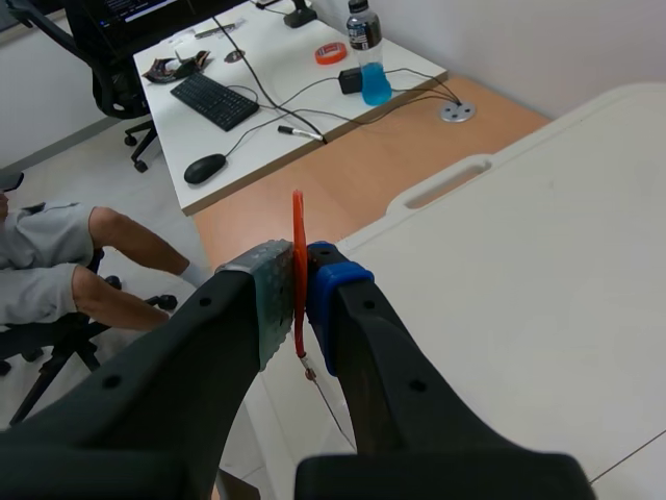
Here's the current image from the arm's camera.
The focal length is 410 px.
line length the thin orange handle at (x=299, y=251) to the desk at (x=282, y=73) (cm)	116.2
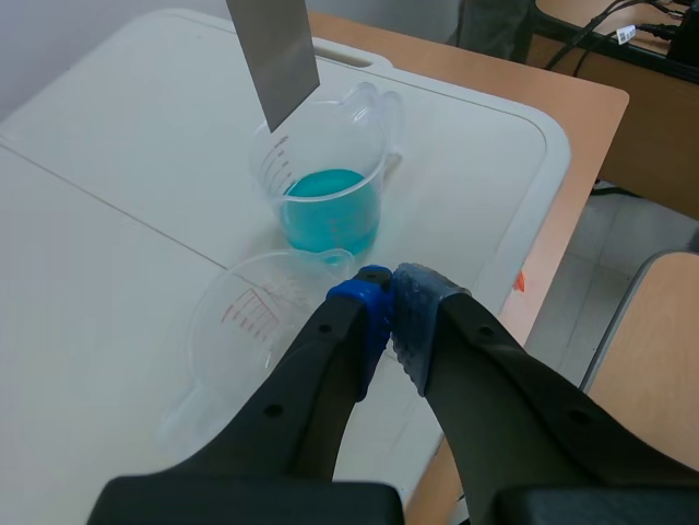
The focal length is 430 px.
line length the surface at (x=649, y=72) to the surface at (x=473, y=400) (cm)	92.5
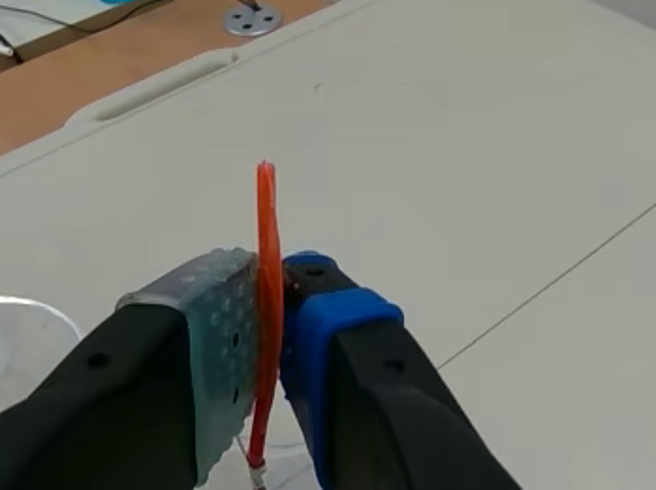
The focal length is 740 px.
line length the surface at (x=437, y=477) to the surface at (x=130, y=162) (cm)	38.6
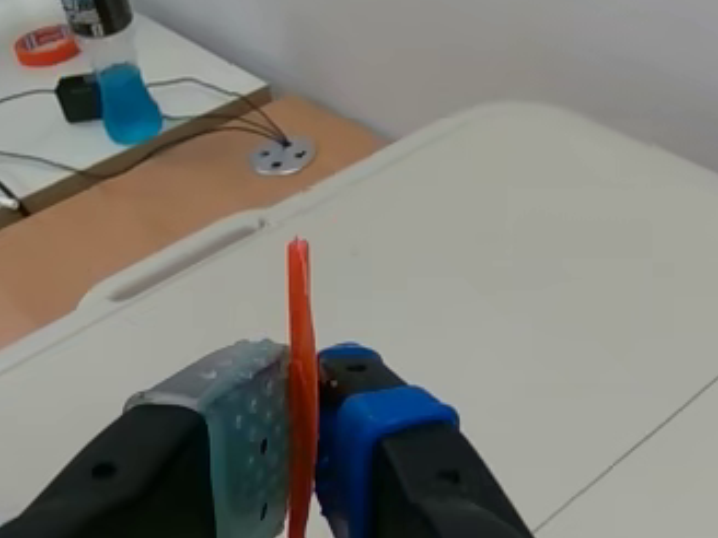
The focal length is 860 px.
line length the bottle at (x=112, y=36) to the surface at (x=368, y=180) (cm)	53.4
